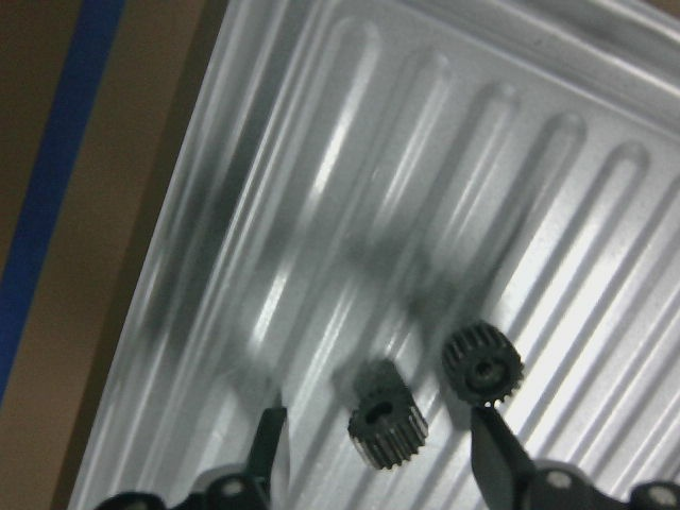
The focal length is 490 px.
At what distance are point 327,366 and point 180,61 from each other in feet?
0.313

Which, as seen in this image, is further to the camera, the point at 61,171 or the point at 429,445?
the point at 429,445

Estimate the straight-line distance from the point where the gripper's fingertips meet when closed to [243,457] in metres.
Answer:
0.044

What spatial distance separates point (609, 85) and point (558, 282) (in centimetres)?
5.5

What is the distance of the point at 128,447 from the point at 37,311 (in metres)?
0.051

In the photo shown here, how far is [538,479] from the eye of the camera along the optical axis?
110 millimetres

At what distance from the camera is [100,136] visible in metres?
0.133

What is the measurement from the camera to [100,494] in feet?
0.532

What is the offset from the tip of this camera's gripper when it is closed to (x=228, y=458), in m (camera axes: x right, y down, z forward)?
(-0.048, 0.008, 0.000)

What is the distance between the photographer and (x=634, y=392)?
156 millimetres

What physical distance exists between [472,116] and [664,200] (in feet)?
0.199

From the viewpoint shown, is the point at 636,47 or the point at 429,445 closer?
the point at 636,47

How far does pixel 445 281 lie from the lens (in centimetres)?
14.5

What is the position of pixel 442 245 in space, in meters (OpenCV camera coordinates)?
(0.029, -0.003, 0.142)

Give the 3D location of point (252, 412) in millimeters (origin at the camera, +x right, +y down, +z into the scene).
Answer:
(-28, 50, 156)

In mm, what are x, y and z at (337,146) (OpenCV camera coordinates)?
(-1, -29, 133)

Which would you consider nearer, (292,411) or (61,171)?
(61,171)

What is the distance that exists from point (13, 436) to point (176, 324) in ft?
0.228

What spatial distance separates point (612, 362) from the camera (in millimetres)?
153

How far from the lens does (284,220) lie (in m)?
0.139

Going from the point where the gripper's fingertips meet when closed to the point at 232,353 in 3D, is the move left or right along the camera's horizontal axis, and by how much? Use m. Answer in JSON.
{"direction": "left", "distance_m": 0.045}

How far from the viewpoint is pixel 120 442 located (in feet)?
0.516

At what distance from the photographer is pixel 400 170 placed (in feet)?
0.445

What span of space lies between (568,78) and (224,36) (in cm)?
9.0
